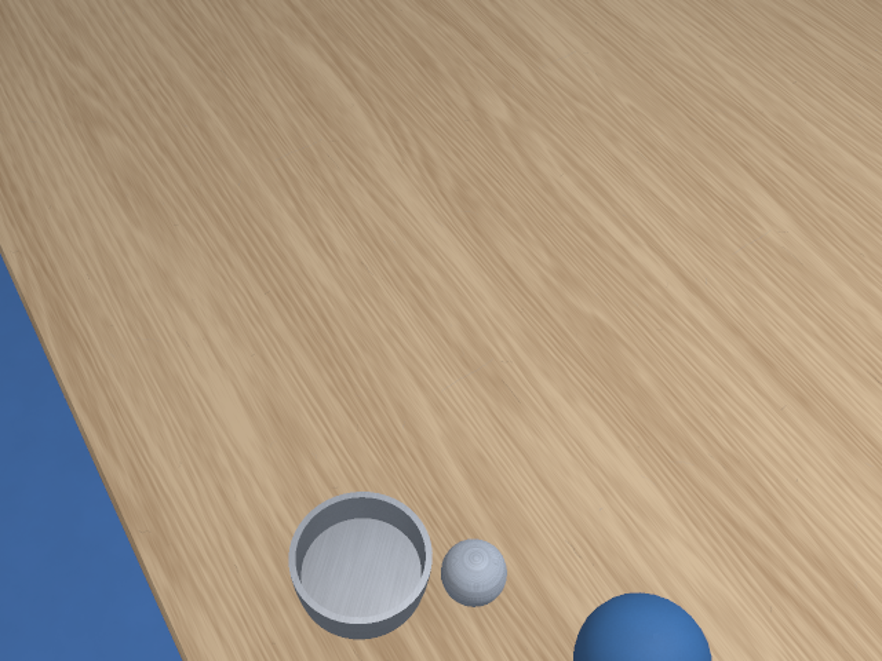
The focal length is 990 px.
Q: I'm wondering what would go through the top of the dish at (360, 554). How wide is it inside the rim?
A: 5.8 cm
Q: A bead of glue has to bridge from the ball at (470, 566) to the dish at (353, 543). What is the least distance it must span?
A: 0.5 cm
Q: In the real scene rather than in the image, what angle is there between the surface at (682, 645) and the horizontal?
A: 23 deg
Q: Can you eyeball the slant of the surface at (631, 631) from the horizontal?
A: 21 deg
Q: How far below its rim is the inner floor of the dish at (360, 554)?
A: 1.8 cm
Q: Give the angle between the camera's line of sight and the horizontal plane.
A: 51 deg
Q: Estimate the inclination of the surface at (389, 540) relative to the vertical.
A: 90 deg
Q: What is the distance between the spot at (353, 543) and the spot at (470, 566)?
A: 6.2 cm
